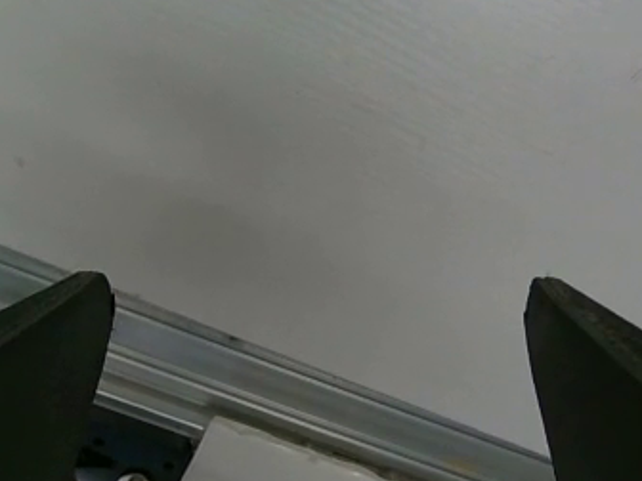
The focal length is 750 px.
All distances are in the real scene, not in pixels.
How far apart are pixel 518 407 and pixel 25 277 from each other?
266mm

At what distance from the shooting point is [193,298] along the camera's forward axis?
38.1cm

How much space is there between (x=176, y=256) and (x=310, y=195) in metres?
0.074

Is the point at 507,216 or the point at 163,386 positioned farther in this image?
the point at 163,386

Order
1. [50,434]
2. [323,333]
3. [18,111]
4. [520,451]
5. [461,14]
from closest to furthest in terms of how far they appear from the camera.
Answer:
1. [50,434]
2. [461,14]
3. [18,111]
4. [323,333]
5. [520,451]

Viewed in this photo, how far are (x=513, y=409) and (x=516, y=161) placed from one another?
0.467 feet

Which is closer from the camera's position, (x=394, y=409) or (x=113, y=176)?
(x=113, y=176)

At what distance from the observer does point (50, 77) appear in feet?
1.088

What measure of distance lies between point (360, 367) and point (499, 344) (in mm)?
73

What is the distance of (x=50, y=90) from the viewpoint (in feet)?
1.097

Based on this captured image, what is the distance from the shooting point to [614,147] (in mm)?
335

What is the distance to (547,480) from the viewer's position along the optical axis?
426 millimetres

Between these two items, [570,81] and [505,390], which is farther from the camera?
[505,390]

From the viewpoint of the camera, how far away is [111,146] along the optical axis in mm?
345

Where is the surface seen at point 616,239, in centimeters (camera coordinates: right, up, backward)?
(14.2, 0.1, -35.6)

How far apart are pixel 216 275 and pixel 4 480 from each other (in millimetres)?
266

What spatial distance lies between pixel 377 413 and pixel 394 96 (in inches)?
6.94

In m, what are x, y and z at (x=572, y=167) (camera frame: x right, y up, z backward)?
(0.115, 0.034, -0.340)

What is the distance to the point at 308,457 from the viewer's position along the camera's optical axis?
1.374ft

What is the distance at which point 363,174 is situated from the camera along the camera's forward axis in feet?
1.136

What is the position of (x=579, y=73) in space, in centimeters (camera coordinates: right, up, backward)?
(11.3, 7.3, -32.0)

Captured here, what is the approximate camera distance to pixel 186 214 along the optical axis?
360 millimetres

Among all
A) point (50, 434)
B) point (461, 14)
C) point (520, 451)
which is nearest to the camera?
point (50, 434)
